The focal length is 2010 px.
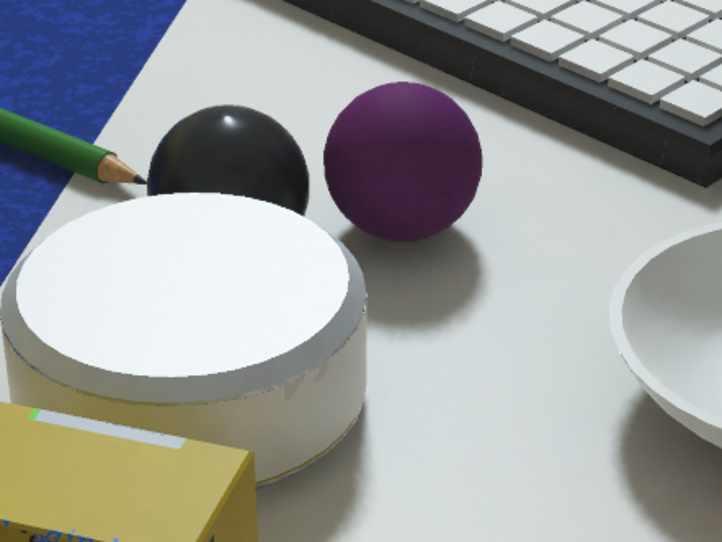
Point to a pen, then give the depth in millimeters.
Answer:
[20,133], 581 millimeters

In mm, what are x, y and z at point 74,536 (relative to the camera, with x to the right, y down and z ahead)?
(-54, 50, 376)

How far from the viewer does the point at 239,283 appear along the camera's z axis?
466 millimetres

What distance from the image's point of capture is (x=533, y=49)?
0.606 metres

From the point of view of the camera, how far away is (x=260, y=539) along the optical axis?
1.456 feet

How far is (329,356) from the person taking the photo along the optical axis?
1.473 feet

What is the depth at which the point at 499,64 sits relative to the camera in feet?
1.988

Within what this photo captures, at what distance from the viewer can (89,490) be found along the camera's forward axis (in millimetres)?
387

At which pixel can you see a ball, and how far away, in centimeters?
(402,162), 51.7 centimeters

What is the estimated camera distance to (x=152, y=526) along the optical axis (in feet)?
1.241

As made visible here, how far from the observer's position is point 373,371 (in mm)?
496

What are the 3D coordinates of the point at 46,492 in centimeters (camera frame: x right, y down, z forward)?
(-6.0, 4.2, 38.7)
